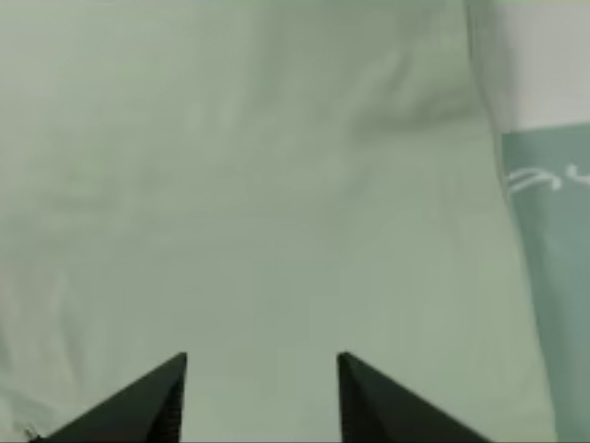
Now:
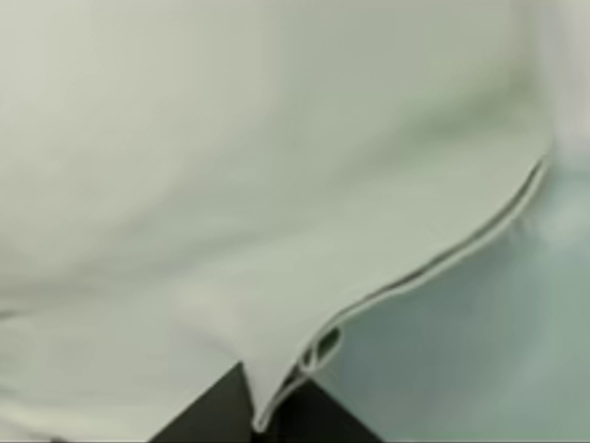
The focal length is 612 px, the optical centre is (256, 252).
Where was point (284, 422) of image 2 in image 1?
on the gripper
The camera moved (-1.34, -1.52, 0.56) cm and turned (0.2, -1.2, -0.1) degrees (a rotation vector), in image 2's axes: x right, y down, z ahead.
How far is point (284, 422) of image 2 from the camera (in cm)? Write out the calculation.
Match in image 1: it moves with the camera, so can't triangulate
Estimated depth: about 15.4 cm
